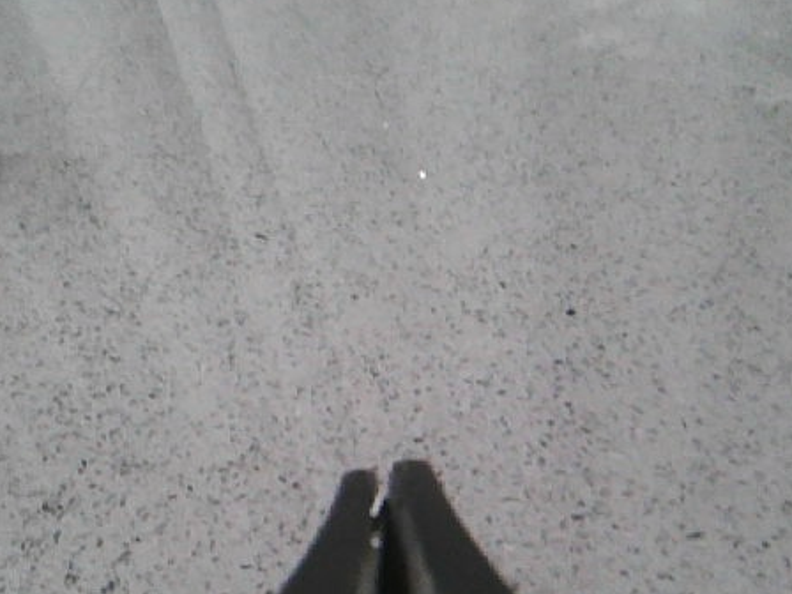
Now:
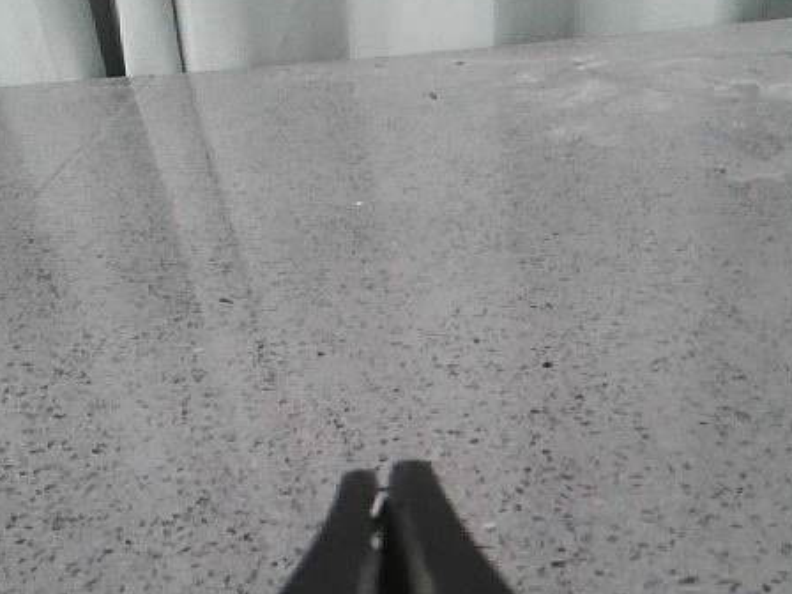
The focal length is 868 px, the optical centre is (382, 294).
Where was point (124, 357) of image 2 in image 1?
[169, 297]
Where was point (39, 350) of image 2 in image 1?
[88, 288]
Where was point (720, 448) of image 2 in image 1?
[731, 402]
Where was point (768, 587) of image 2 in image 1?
[767, 543]
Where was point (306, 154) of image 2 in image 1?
[331, 64]
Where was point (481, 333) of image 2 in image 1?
[508, 276]
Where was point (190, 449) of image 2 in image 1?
[238, 396]
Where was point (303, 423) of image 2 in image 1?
[341, 370]
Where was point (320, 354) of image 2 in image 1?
[355, 297]
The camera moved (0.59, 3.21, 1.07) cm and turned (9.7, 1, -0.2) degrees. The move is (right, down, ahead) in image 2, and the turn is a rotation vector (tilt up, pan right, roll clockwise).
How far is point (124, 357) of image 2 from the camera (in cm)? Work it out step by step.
In image 1: (169, 297)
Lens distortion: small
With the camera's turn undone = (169, 297) rotated by (-9.7, -1, 0.2) degrees = (149, 445)
Shift in y = 445 − 357 = 88 px
Pixels from centre = 445 − 294 = 151 px
Depth = (focal length × move down − pixels from centre × move ahead) ÷ shift = (868 × 3.21 − 151 × 1.07) ÷ 88 = (2786.28 − 161.57) ÷ 88 = 2624.71 ÷ 88 = 29.8 cm
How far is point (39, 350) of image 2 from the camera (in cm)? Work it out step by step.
In image 1: (88, 288)
Lens distortion: small
With the camera's turn undone = (88, 288) rotated by (-9.7, -1, 0.2) degrees = (67, 436)
Shift in y = 436 − 350 = 86 px
Pixels from centre = 436 − 294 = 142 px
Depth = (focal length × move down − pixels from centre × move ahead) ÷ shift = (868 × 3.21 − 142 × 1.07) ÷ 86 = (2786.28 − 151.94) ÷ 86 = 2634.34 ÷ 86 = 30.6 cm
